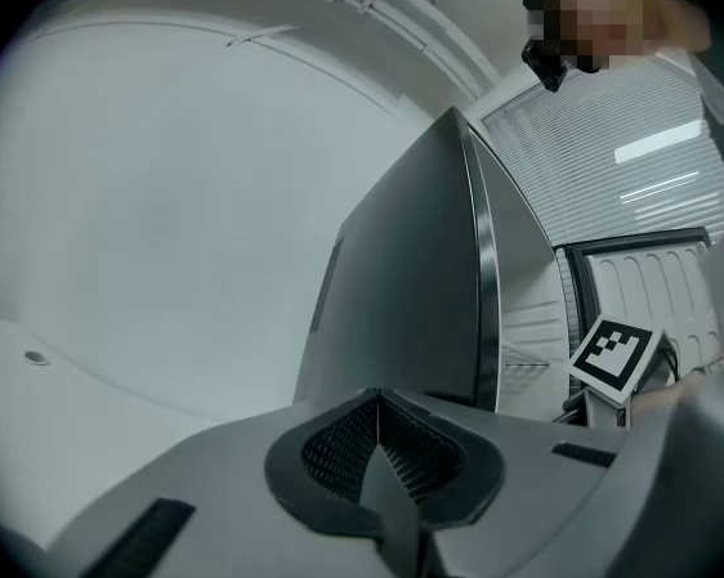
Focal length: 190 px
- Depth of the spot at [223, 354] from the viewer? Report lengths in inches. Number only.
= 13
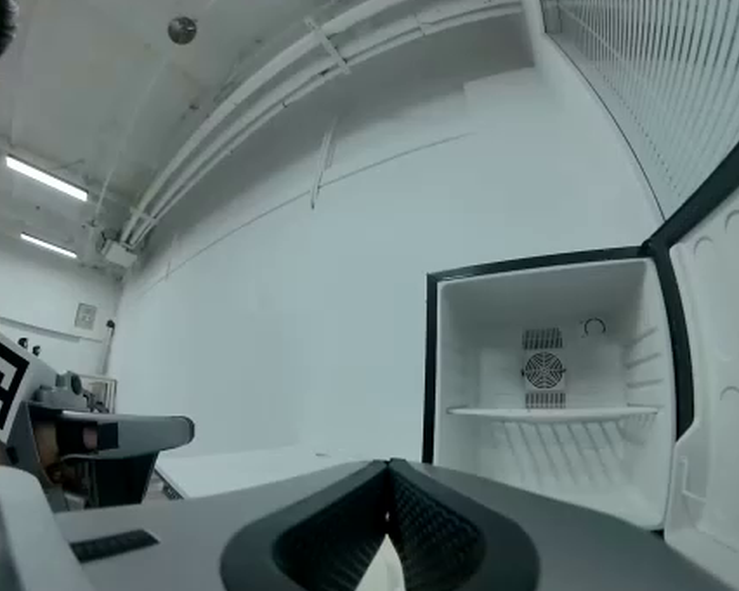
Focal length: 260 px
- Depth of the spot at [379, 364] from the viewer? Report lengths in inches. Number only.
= 37
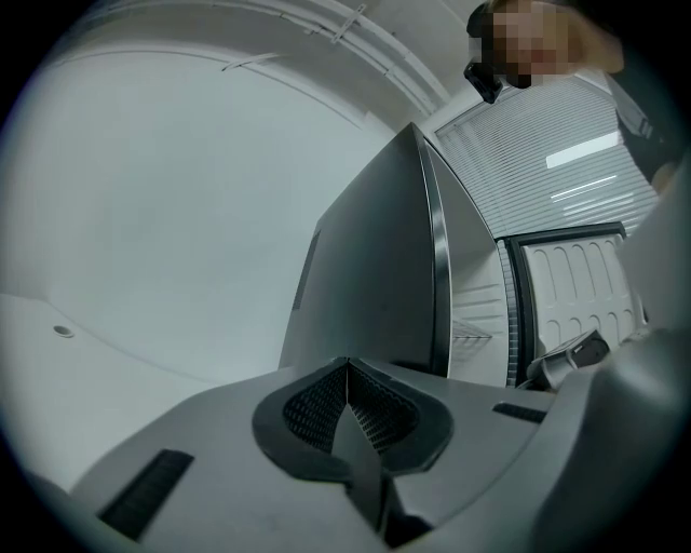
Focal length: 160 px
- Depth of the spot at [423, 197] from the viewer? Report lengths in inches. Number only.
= 5
